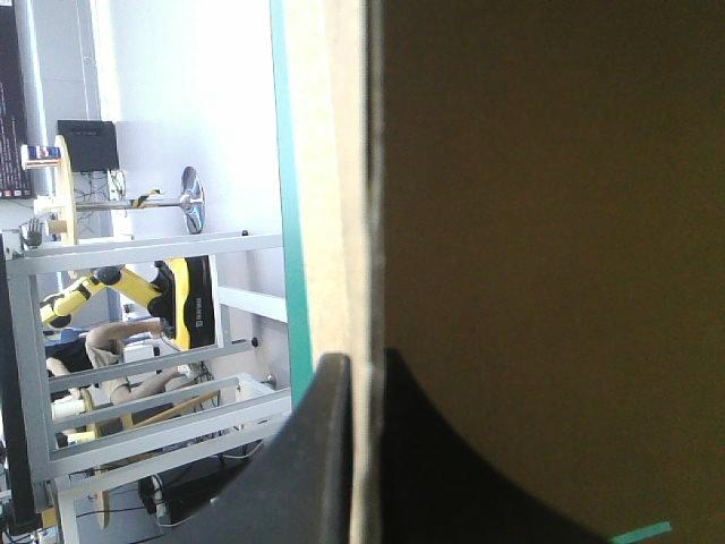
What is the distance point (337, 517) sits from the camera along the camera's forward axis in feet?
0.212

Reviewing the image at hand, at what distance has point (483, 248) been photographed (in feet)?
0.479

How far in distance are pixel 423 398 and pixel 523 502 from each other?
30 millimetres

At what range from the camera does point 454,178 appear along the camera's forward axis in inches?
5.58

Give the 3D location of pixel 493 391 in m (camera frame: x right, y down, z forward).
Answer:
(0.037, 0.040, 0.153)

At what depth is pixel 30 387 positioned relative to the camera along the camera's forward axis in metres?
1.063

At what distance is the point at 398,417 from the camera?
88 mm

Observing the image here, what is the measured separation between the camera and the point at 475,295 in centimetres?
14.7

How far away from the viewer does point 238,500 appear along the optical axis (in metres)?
0.067

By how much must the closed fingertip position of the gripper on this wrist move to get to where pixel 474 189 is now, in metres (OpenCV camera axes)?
(0.028, -0.045, 0.023)

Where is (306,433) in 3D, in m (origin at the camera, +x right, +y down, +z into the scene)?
(-0.008, 0.028, 0.084)

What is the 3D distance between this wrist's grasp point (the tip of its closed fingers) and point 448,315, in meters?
0.036

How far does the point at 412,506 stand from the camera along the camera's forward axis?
0.212 ft

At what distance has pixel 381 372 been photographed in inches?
4.06

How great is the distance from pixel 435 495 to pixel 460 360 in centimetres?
8.4

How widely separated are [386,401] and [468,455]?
0.019 metres

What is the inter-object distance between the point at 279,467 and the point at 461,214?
0.283 feet

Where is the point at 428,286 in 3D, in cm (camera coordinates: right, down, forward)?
(1.8, 1.1, 14.3)

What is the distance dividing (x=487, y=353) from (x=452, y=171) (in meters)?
0.050

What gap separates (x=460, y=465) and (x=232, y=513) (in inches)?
1.17
